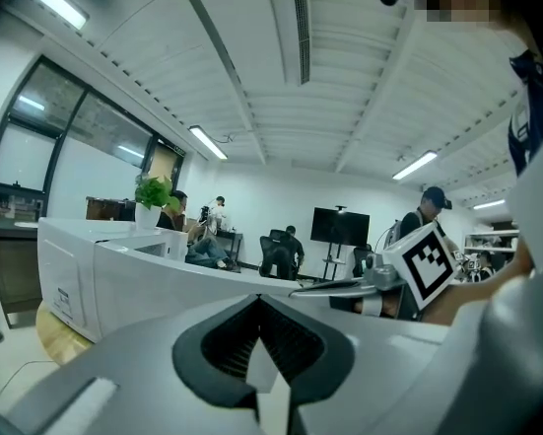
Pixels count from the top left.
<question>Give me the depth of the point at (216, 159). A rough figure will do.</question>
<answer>About 13 ft from the camera.</answer>
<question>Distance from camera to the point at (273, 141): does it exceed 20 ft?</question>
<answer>no</answer>
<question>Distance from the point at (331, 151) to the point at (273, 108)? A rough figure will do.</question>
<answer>It's about 5 ft.</answer>
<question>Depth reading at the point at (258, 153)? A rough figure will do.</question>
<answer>That's 11 ft.</answer>
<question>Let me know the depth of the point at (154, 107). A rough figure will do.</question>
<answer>Its depth is about 6 ft.</answer>
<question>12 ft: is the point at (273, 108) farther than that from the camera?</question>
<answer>no</answer>
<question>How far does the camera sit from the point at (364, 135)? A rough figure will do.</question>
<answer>7 ft or so.</answer>
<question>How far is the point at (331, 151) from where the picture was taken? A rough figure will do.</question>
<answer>About 10 ft.</answer>
